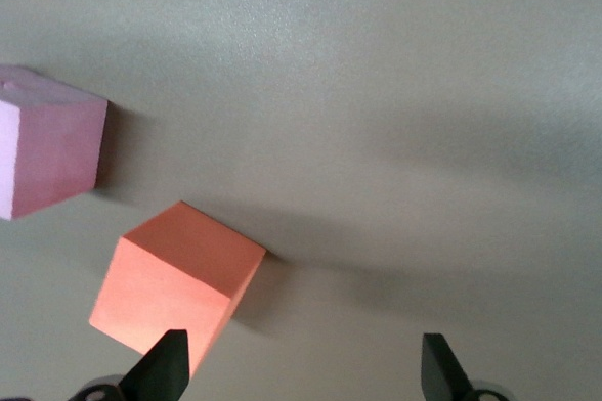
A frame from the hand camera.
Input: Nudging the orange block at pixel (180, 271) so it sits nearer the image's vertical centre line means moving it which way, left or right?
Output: Right.
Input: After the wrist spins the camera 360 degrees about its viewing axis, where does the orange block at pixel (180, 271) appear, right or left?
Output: Left.
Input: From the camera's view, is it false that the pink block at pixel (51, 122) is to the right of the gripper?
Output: Yes.
